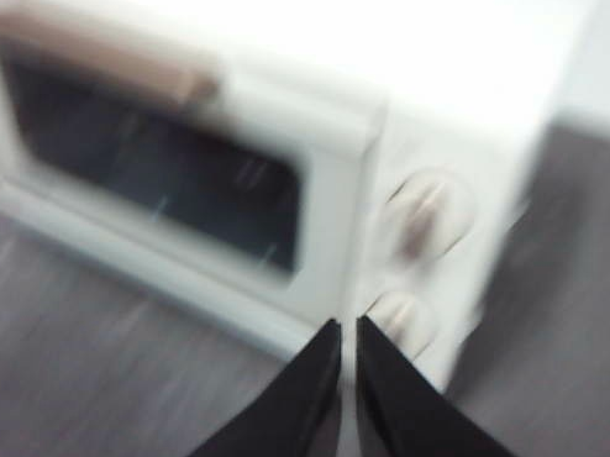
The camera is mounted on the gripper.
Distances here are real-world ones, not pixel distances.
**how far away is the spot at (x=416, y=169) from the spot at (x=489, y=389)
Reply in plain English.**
My estimate is 199 mm.

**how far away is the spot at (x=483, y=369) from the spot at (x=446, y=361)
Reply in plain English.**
Straight line: 94 mm.

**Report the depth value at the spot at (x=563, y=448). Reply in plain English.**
Around 337 mm.

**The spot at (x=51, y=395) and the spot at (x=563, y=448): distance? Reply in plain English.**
311 mm

